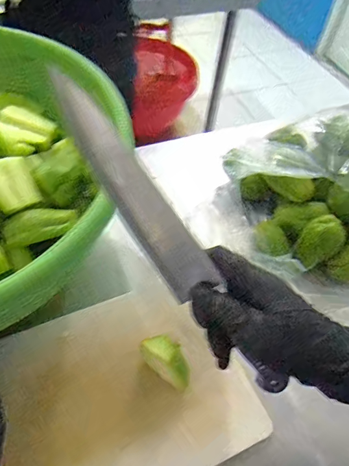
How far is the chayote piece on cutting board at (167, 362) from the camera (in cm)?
47.4
